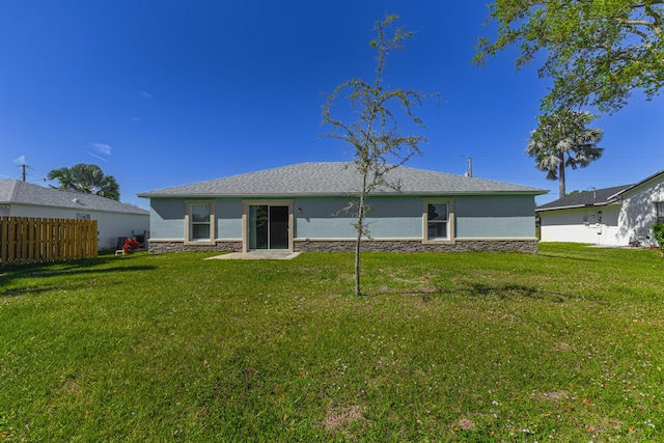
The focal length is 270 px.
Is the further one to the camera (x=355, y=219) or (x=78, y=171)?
(x=78, y=171)

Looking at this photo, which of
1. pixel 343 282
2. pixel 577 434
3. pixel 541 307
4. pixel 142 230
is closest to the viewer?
pixel 577 434

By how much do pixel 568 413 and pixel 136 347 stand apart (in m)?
4.45

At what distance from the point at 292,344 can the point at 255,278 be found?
3.85 m

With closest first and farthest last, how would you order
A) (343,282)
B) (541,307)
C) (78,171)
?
(541,307) < (343,282) < (78,171)

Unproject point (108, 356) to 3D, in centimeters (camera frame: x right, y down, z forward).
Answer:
(-253, 152, 306)

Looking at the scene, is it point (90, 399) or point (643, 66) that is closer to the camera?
point (90, 399)

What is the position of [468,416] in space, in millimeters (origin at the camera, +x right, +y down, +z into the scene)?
(1122, 1604, 2230)

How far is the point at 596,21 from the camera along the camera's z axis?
9883 millimetres

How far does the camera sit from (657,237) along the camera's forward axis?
12.4 m

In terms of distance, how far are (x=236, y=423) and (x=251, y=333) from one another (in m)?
1.54

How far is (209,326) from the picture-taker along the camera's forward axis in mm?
3887

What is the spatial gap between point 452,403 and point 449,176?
13865 mm

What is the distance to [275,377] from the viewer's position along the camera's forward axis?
2.73 meters

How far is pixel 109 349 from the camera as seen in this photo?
3217 millimetres

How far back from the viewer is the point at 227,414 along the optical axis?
2.25 meters

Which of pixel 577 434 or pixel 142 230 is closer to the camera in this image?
pixel 577 434

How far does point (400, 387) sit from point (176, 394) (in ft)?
6.77

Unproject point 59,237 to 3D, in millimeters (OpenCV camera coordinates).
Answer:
(-10411, 595, 10367)

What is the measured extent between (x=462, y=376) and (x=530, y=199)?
1298 centimetres

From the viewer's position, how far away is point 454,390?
99.7 inches

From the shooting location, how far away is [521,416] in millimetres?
2223

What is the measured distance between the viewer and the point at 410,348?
327 centimetres
